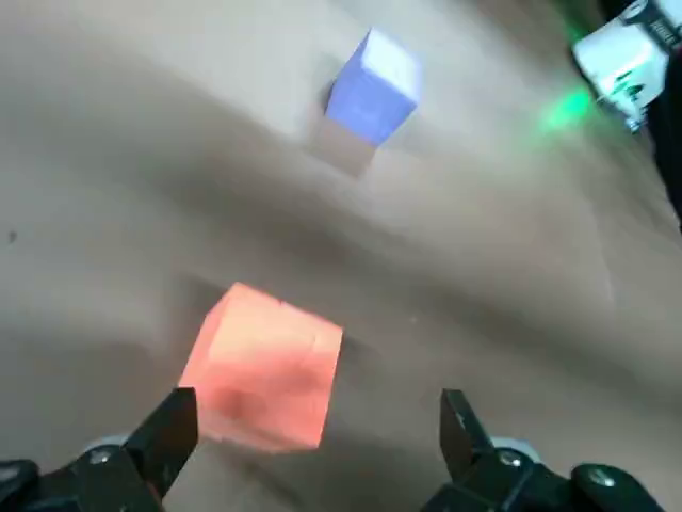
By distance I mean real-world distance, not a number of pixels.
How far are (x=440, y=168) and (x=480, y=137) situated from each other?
11.1cm

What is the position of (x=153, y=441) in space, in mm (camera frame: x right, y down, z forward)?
(-50, 48, 109)

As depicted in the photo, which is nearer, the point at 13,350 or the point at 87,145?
the point at 13,350

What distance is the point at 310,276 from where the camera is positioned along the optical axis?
0.297m

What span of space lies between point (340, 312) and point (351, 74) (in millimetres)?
195

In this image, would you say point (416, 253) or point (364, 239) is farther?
point (416, 253)

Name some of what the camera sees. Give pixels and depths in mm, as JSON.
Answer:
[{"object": "orange block", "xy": [266, 362], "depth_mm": 191}, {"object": "purple block", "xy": [374, 88], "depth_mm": 333}]

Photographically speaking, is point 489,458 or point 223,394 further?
point 223,394

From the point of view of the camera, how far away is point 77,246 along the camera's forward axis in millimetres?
224

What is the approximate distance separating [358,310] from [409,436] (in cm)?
9.5

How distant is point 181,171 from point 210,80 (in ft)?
0.300

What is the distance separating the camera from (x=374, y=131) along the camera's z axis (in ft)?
1.233

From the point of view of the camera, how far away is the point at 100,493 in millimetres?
80

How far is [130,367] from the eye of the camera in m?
0.215

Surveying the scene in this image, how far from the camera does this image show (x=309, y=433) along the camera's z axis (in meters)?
0.188

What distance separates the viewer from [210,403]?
0.174 m

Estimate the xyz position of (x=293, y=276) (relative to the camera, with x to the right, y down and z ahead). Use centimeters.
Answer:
(-3.4, 1.0, 28.9)

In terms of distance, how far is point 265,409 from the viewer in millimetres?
183
